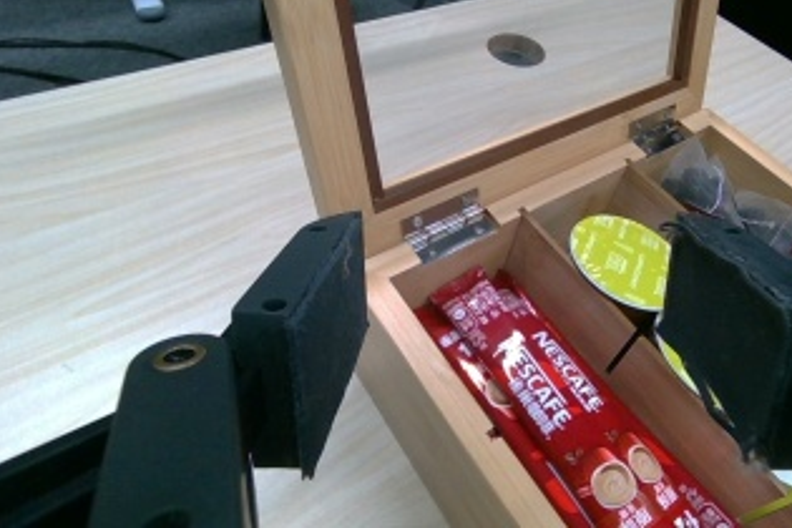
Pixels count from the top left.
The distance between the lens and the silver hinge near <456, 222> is 9 inches.
